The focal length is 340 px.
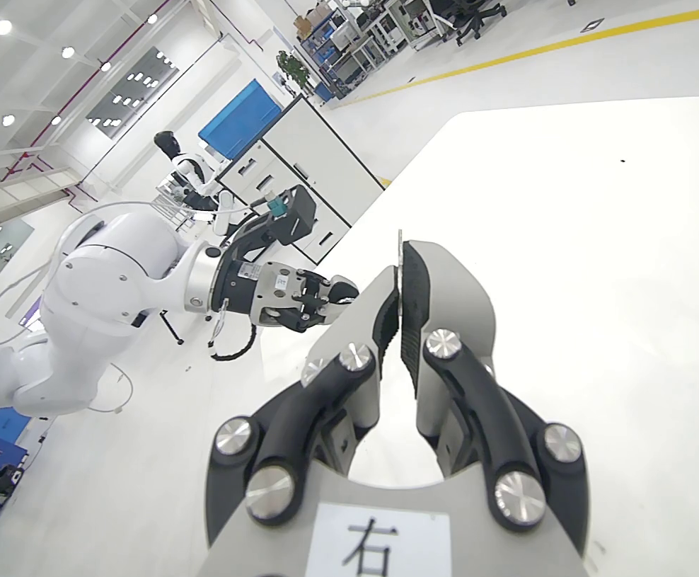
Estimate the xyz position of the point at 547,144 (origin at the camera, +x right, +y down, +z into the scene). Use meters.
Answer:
(0.250, -0.181, 0.387)

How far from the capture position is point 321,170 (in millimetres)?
2293

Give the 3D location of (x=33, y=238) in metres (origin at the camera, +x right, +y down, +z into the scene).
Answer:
(-5.023, -0.773, 5.466)

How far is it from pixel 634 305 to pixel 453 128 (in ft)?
1.621

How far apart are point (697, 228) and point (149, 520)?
289.9 centimetres

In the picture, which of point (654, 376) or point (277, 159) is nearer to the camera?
point (654, 376)

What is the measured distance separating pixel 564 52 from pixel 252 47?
219.18 inches

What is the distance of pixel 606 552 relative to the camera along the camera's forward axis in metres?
0.166

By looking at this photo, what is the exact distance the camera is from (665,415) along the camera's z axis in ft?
0.580

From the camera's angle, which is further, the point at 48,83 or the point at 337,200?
the point at 48,83

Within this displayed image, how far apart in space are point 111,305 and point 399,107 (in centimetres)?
424.7

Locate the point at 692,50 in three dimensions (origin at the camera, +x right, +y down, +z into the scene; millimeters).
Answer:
(1553, -1082, 1217)

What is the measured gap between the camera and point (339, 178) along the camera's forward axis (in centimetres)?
235.3

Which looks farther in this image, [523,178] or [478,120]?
[478,120]

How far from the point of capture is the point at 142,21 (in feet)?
17.095

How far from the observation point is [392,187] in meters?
0.644

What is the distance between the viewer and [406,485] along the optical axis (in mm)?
282

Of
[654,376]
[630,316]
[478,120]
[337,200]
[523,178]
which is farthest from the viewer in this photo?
[337,200]

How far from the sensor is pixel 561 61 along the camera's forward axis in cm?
195.5

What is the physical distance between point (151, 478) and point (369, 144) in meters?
3.636

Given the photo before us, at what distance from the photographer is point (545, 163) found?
0.372m

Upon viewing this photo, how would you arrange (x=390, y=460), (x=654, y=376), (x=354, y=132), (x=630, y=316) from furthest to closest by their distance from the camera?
1. (x=354, y=132)
2. (x=390, y=460)
3. (x=630, y=316)
4. (x=654, y=376)

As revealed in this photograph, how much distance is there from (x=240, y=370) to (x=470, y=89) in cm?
293.3
